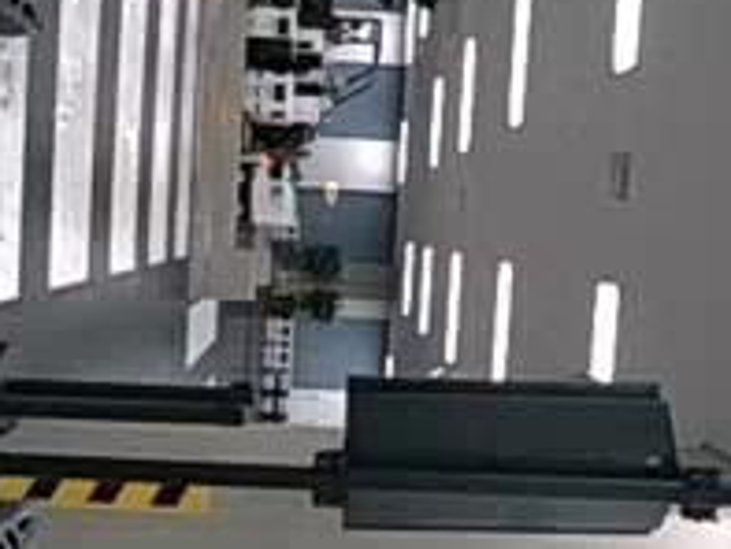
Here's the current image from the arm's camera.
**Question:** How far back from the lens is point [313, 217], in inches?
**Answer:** That's 454.1 inches.

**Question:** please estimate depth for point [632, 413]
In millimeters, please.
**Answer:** The camera is 1726 millimeters from point [632, 413].

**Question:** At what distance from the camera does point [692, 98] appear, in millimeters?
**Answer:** About 3462 millimeters from the camera.

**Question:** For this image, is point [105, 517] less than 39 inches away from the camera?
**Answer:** no

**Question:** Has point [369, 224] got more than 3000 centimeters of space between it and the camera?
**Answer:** no

